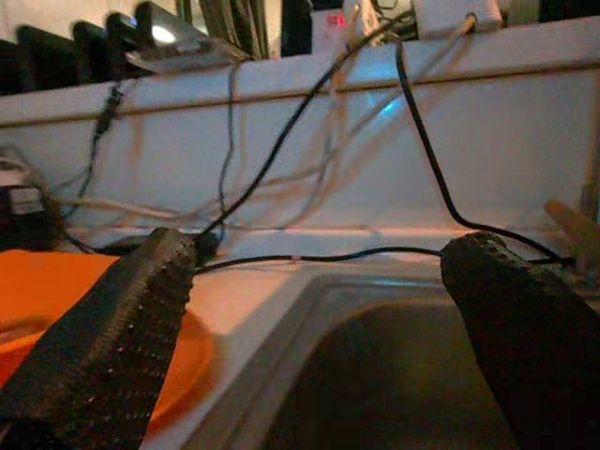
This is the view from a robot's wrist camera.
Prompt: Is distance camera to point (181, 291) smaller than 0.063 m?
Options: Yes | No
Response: No

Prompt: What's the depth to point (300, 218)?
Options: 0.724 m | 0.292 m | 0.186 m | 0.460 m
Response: 0.460 m

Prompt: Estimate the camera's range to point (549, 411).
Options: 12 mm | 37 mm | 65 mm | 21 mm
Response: 65 mm

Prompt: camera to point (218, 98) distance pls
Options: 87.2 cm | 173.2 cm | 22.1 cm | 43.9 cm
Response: 43.9 cm

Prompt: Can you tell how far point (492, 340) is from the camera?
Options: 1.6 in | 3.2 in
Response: 3.2 in

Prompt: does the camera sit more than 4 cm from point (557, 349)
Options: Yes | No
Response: Yes

